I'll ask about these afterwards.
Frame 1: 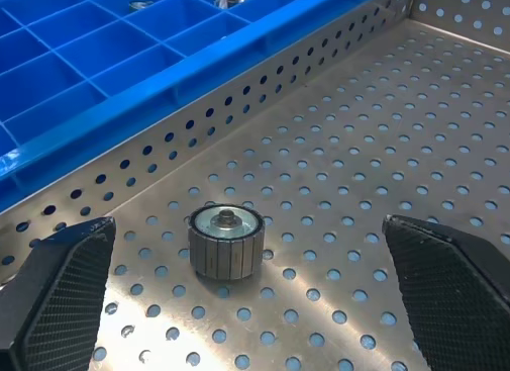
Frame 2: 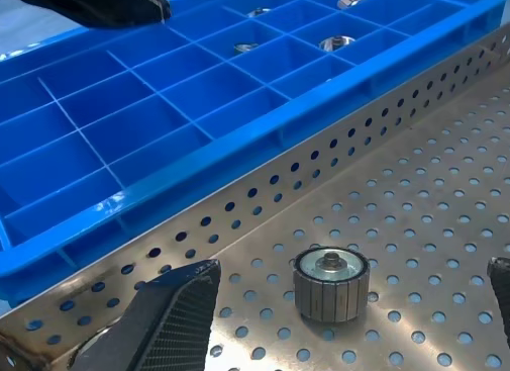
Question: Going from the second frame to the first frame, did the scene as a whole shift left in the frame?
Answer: yes

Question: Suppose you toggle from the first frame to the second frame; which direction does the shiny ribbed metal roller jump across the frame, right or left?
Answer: right

